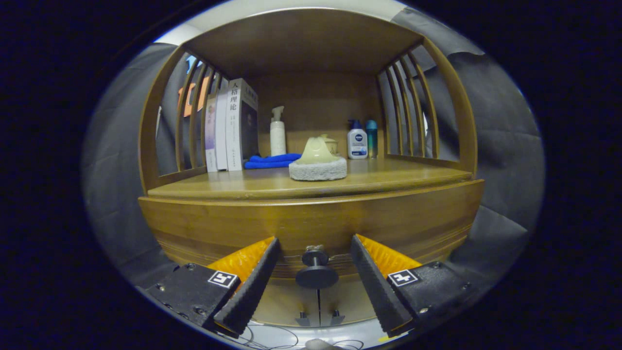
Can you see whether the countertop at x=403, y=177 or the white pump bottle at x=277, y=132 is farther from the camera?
the white pump bottle

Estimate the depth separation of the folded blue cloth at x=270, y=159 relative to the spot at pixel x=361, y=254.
about 23.5 centimeters

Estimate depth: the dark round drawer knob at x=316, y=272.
about 9.9 centimeters

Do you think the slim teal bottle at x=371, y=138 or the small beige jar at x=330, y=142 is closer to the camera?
the small beige jar

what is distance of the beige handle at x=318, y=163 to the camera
about 17.2 centimeters

